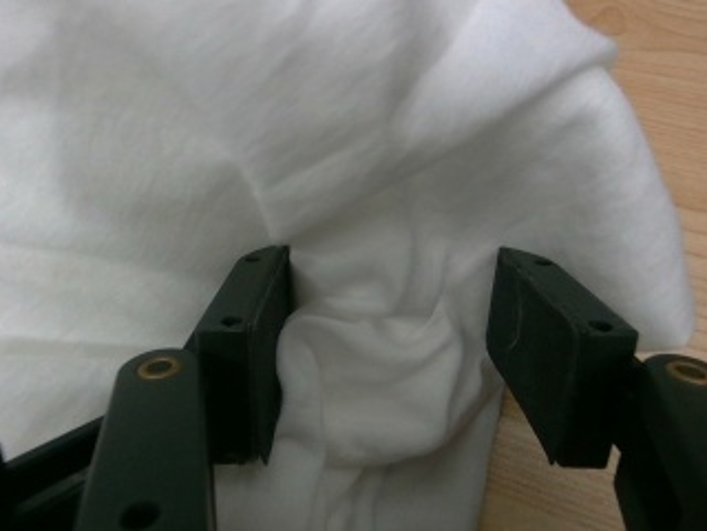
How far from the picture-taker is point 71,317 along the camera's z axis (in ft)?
0.343

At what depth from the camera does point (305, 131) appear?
108mm

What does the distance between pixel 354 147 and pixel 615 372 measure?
0.221ft

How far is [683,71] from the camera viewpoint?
0.500ft

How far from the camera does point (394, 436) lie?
3.45 inches

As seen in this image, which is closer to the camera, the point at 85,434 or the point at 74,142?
the point at 85,434

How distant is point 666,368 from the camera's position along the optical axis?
0.223ft

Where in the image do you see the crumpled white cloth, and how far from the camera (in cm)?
(100, 167), 11.6 cm

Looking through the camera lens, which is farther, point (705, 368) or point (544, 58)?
point (544, 58)

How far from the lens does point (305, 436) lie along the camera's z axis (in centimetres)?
8.7

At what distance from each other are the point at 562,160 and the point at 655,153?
2.40 inches

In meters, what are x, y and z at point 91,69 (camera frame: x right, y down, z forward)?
(-0.067, -0.050, 0.121)

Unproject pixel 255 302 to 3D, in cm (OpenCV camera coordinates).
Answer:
(-1.6, 0.6, 8.0)

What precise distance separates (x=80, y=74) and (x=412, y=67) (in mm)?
85

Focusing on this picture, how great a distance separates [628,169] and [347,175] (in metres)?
0.057

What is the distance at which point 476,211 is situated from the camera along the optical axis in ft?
0.353

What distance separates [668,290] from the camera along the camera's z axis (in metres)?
0.094

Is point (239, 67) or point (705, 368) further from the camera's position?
point (239, 67)
